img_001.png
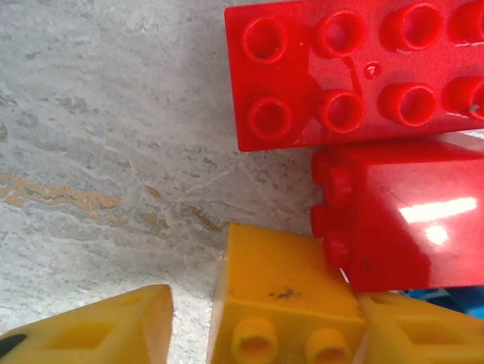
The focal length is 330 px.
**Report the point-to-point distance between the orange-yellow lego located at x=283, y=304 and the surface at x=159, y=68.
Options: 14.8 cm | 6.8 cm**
6.8 cm

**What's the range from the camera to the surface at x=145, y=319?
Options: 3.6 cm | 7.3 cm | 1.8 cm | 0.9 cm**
7.3 cm

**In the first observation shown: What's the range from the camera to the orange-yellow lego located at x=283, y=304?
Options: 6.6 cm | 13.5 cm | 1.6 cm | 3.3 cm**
6.6 cm

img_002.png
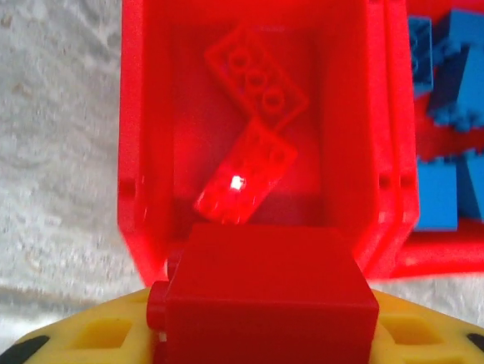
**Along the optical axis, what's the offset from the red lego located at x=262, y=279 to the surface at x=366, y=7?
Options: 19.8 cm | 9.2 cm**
9.2 cm

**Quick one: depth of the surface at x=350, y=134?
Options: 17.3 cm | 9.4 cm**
17.3 cm

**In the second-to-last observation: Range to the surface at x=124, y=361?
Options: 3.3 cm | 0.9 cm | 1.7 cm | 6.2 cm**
6.2 cm

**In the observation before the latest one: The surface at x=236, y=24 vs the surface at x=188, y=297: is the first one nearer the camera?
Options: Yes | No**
Yes

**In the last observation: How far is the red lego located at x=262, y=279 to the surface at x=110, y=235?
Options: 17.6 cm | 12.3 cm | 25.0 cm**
17.6 cm

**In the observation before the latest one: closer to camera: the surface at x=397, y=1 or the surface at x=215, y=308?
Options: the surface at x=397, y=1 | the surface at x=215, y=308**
the surface at x=397, y=1

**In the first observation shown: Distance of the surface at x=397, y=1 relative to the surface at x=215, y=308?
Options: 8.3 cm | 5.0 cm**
8.3 cm

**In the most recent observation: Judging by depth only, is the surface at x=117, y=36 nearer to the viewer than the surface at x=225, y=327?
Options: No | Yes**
No

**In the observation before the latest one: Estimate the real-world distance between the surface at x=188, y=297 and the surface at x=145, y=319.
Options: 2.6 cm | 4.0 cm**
4.0 cm

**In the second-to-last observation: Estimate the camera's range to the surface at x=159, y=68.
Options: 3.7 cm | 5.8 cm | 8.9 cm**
8.9 cm

